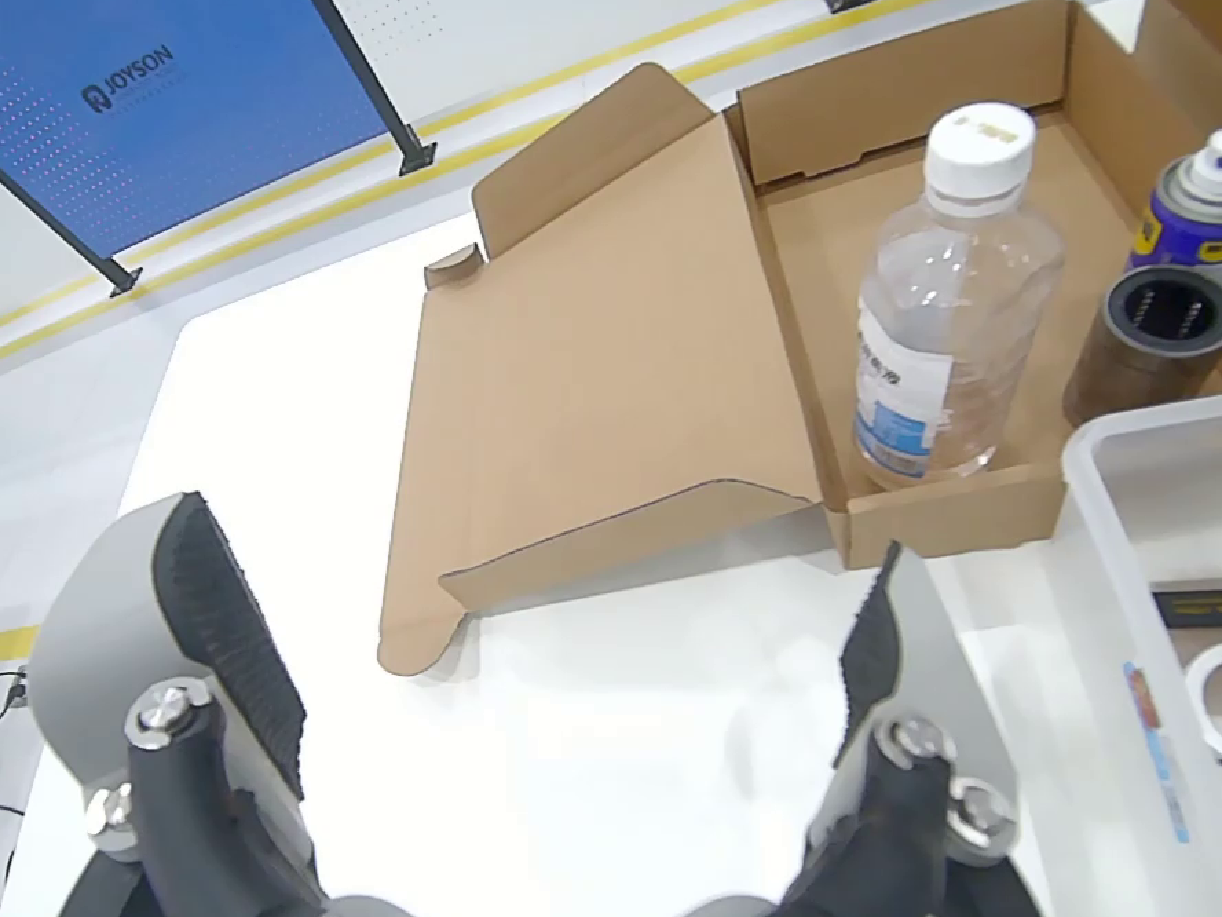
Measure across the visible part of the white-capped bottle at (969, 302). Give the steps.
Physical size ≈ 6.3 cm
Edge pixels: (875, 268), (1036, 327)
Apparent size = √((1036 − 875)² + (327 − 268)²) = 171 px
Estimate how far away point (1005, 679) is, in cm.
28.6
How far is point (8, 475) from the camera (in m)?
2.264
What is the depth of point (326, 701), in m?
0.412
